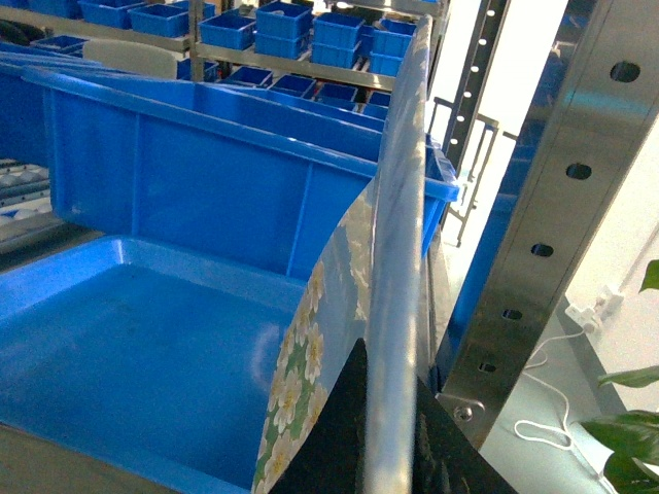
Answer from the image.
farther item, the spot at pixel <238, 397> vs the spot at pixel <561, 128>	the spot at pixel <238, 397>
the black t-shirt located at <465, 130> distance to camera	black t-shirt not found
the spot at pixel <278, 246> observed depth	45.3 cm
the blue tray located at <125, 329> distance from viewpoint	36.9 cm
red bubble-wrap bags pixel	not in view
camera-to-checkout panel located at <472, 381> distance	no checkout panel visible
